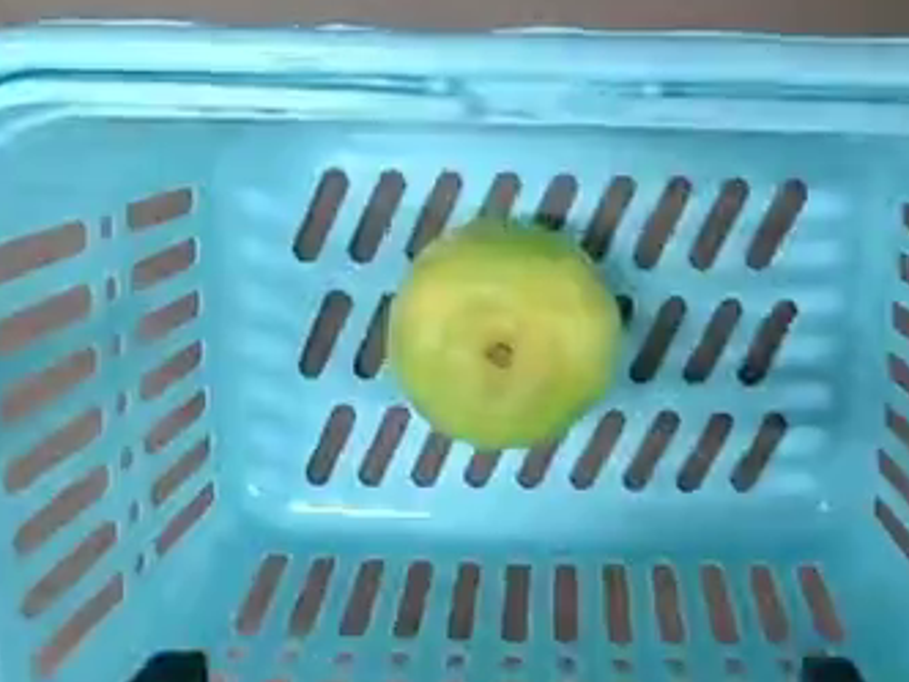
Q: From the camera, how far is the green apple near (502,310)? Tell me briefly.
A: Maybe 0.356 metres.
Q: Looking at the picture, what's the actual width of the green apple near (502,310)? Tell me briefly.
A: About 0.075 metres across.
